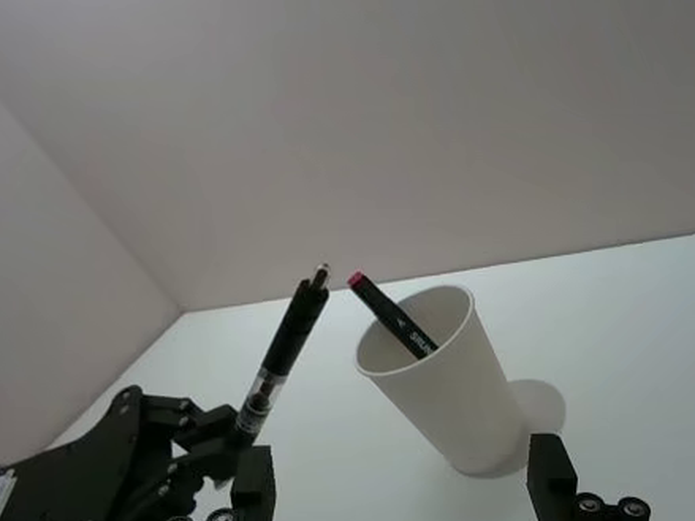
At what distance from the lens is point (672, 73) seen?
43.6cm

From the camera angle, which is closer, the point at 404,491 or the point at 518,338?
the point at 404,491

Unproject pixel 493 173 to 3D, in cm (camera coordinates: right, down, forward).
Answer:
(13.6, -8.1, 57.7)

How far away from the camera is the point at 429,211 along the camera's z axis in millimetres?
648

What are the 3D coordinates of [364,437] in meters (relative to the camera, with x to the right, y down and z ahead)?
(0.016, 0.155, 0.542)

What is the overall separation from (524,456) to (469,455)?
0.041 meters

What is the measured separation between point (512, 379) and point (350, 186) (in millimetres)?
290

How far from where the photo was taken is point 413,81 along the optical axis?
558 mm

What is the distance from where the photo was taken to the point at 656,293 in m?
0.475

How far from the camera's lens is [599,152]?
1.662ft

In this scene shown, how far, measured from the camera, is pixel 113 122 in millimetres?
830

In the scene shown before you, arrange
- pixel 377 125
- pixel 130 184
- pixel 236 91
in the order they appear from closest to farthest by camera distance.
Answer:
1. pixel 377 125
2. pixel 236 91
3. pixel 130 184

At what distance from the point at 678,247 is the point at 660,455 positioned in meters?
0.210

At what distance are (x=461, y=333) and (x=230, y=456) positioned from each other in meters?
0.158

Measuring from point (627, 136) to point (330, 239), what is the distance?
0.376m

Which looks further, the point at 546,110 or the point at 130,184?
the point at 130,184

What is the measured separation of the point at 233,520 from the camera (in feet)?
0.502

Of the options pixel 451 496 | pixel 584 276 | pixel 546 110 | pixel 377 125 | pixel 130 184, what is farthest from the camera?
pixel 130 184

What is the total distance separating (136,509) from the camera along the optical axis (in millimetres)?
286

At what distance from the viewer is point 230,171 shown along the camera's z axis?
0.774m

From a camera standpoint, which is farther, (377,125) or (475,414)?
(377,125)

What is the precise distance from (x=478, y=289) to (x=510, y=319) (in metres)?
0.079

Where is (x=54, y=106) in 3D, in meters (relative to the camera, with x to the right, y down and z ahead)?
(-0.398, -0.209, 0.875)
